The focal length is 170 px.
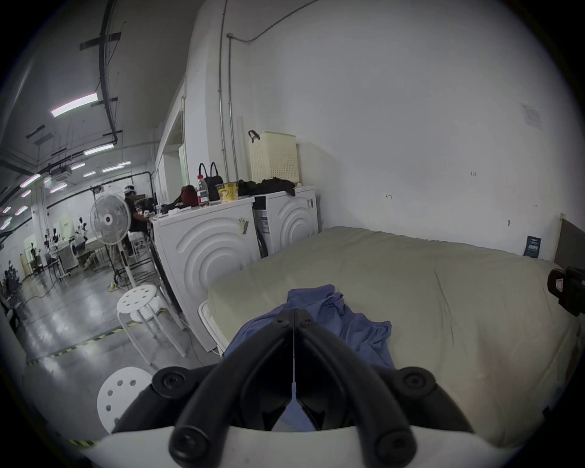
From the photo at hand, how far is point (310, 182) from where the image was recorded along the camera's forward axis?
1.59 meters

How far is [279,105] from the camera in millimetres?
1523

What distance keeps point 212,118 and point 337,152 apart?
135.0 cm

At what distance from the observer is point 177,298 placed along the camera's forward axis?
2.264 feet

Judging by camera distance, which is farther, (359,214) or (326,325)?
(359,214)

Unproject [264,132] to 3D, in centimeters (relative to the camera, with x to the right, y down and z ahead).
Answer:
(-22.2, -81.0, 121.2)

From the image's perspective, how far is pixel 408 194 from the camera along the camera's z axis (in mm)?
1037

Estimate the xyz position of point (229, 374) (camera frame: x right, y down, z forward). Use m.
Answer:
(-0.023, 0.052, 0.048)

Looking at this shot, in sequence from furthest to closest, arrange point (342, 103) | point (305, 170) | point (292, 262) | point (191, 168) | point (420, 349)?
point (191, 168)
point (305, 170)
point (342, 103)
point (292, 262)
point (420, 349)

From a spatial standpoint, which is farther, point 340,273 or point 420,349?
point 340,273

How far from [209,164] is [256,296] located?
1502 mm

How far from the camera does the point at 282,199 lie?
1139 millimetres

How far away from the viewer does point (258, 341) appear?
0.237ft

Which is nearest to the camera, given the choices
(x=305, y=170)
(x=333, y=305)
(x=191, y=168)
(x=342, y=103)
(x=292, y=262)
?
(x=333, y=305)

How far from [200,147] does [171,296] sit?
165.4 centimetres

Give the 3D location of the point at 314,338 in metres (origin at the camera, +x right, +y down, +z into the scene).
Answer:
(0.011, 0.051, 0.074)

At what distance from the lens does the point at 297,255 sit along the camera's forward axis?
0.94 metres

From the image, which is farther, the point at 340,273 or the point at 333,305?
the point at 340,273

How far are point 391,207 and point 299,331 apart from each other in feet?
4.35

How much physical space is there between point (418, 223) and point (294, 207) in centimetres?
92.9

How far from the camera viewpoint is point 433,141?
792mm

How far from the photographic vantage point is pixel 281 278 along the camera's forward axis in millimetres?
738

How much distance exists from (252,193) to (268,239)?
12.85 inches
